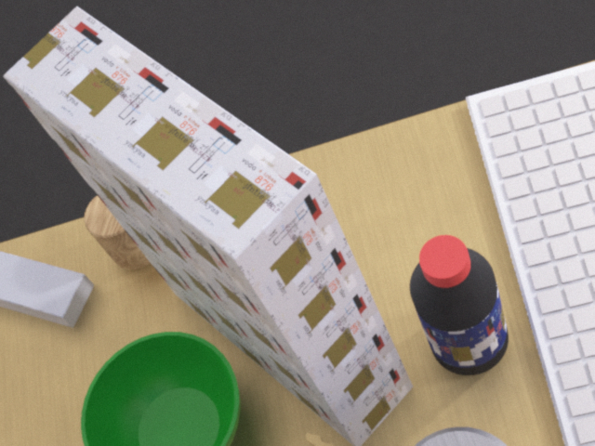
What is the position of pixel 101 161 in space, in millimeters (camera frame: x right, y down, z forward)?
(-106, -33, 621)

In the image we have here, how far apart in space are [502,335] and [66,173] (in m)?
1.42

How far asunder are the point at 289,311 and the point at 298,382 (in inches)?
5.39

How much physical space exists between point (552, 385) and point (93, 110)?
1.177 feet

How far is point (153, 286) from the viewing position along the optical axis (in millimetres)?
900

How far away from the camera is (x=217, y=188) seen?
573mm

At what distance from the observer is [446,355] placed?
30.57 inches

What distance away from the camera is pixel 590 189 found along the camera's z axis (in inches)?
32.55

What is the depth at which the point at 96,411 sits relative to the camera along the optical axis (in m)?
0.82

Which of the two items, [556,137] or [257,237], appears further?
[556,137]

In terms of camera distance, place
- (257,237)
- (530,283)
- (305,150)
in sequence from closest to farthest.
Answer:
(257,237)
(530,283)
(305,150)

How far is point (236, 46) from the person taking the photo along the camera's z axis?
2119mm

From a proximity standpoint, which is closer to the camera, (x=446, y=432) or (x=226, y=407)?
(x=446, y=432)

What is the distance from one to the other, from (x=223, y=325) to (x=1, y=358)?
0.674ft

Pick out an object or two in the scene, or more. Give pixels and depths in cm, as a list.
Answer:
- bottle (459, 307): 71.8 cm

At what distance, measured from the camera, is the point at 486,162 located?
0.86m

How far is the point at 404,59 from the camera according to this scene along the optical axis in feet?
6.59

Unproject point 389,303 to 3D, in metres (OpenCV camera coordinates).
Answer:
(0.067, 0.059, 0.842)
